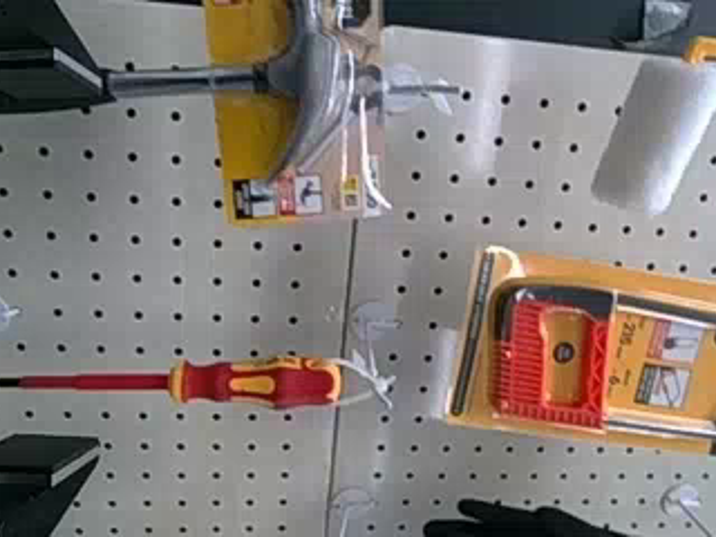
Who is nearer to the camera, the steel-shafted hammer at pixel (x=193, y=79) or point (x=705, y=435)? Use a full sentence. -> The steel-shafted hammer at pixel (x=193, y=79) and point (x=705, y=435) differ in depth, and the closer of them is the steel-shafted hammer at pixel (x=193, y=79).
Give me the range from the camera to point (x=341, y=274). Tell me briefly. -> The range from the camera to point (x=341, y=274) is 37.0 cm.
how far between the steel-shafted hammer at pixel (x=193, y=79) and point (x=341, y=274)
Use a full sentence. -> The steel-shafted hammer at pixel (x=193, y=79) and point (x=341, y=274) are 17.9 cm apart.
In terms of distance from the camera, does point (x=607, y=258) exceed point (x=166, y=146)? Yes or no? -> yes
